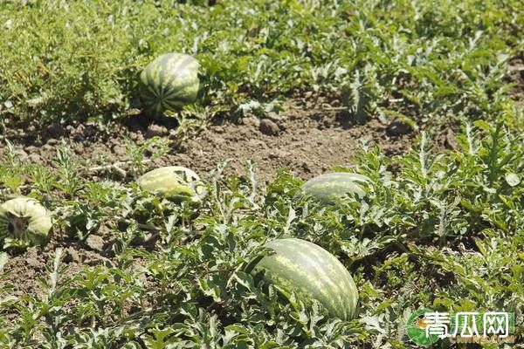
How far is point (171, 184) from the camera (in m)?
9.322
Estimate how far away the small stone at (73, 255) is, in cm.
881.6
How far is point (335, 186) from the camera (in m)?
9.010
